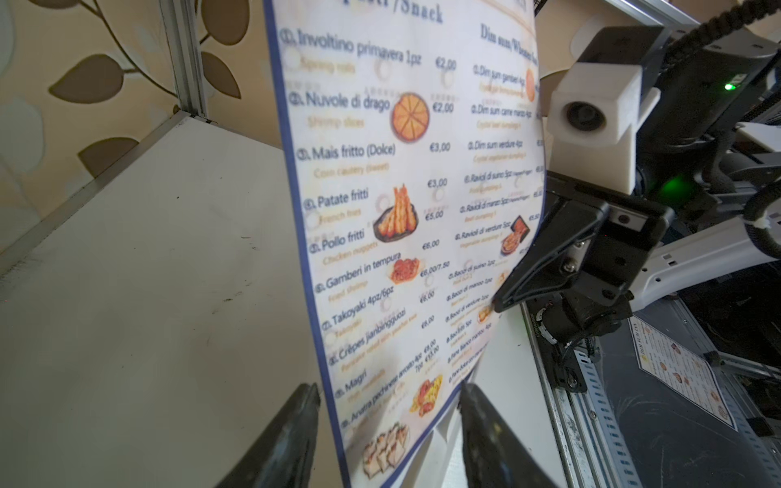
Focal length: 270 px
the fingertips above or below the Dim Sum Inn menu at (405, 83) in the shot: Below
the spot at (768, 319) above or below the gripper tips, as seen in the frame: Above
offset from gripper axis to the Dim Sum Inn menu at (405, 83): Right by 1 cm, up by 9 cm
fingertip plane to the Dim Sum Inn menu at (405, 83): 4 cm
